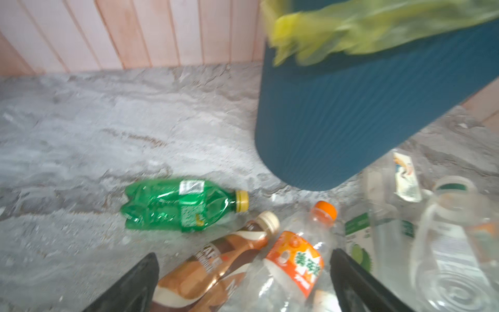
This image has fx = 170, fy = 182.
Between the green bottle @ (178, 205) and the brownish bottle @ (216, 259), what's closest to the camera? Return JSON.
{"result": "brownish bottle"}
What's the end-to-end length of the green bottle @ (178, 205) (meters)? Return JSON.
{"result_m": 0.152}
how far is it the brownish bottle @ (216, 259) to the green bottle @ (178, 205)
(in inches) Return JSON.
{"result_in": 3.3}
